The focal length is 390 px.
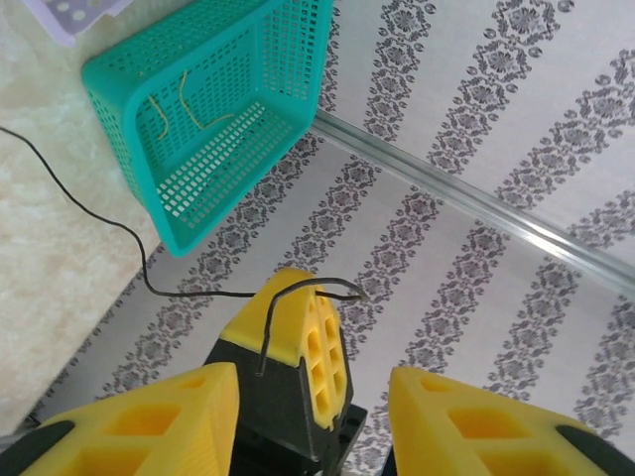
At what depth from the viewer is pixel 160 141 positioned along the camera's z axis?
0.52 metres

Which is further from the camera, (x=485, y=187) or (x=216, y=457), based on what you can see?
(x=485, y=187)

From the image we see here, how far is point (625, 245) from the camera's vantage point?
2.044ft

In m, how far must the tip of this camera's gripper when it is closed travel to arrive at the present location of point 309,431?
0.06

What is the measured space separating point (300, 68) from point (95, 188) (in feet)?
1.13

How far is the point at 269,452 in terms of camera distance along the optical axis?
0.508 feet

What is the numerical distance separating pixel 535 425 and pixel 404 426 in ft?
0.09

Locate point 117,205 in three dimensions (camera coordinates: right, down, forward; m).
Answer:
(-0.255, -0.047, 0.513)

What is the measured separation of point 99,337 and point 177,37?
0.53 m

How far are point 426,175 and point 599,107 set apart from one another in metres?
0.31

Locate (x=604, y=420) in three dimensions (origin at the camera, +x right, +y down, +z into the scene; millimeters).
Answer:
(464, 284, 610)

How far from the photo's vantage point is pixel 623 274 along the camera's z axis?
0.66m

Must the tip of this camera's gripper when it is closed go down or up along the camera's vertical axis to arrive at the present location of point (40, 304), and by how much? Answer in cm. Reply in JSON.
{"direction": "down", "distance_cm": 4.5}

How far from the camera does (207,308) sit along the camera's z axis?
2.271 feet

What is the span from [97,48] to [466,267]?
2.066ft

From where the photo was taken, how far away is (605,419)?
2.002 ft

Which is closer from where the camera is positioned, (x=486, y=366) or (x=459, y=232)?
(x=486, y=366)

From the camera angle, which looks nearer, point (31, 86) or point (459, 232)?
point (31, 86)

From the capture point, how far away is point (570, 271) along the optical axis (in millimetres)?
688

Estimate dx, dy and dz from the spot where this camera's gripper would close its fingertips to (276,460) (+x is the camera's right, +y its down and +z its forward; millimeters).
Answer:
(-14, 52, 59)

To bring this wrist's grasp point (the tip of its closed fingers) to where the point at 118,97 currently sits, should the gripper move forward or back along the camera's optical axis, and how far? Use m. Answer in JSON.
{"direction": "forward", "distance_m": 0.230}

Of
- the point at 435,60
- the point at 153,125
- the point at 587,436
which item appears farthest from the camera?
the point at 435,60

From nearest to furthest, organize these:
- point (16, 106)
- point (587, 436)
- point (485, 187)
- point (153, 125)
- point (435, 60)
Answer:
point (587, 436), point (16, 106), point (153, 125), point (435, 60), point (485, 187)

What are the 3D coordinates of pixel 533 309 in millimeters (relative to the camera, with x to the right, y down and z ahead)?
(385, 119, 669)

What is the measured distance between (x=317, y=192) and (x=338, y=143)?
11.5 cm

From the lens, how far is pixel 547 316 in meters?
0.67

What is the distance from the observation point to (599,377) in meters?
0.63
